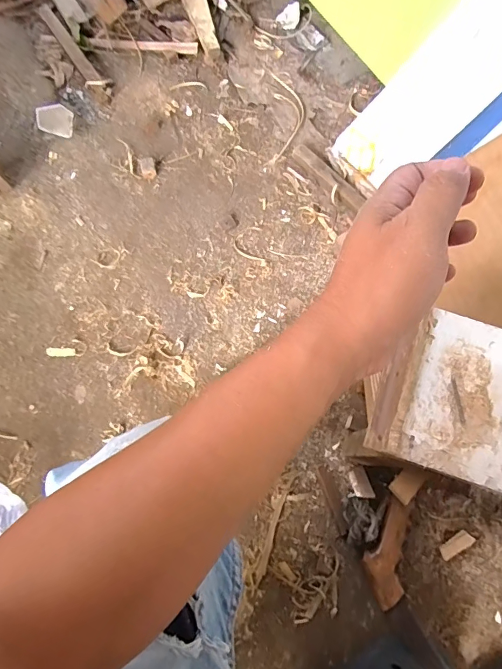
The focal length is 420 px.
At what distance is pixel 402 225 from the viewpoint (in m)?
0.202

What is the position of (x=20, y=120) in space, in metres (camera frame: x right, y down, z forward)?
(-0.540, -0.502, 0.976)

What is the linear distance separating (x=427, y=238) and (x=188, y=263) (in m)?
0.680

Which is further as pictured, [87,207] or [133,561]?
[87,207]

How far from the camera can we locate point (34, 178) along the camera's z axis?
2.984ft

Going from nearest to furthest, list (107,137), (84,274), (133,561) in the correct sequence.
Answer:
(133,561) < (84,274) < (107,137)

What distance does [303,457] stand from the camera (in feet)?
2.371

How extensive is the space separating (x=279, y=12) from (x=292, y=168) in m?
0.452

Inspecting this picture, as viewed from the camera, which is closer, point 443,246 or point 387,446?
point 443,246

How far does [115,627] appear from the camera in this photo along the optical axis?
18.9 centimetres

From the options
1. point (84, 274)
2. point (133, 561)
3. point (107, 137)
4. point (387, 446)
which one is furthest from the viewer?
point (107, 137)

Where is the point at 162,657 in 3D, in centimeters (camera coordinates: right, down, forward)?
(-5.1, 18.5, 23.9)

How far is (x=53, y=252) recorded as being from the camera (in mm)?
842

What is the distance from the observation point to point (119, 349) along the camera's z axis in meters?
0.786

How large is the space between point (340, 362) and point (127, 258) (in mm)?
719

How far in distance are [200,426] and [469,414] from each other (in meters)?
0.356

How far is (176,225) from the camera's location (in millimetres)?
862

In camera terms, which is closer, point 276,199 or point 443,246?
point 443,246

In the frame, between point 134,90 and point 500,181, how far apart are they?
80.9 cm

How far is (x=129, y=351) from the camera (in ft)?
2.575

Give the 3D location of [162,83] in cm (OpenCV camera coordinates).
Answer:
(-20.9, -59.4, 98.7)

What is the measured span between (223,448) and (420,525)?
623 mm

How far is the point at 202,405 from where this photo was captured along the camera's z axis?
210 millimetres
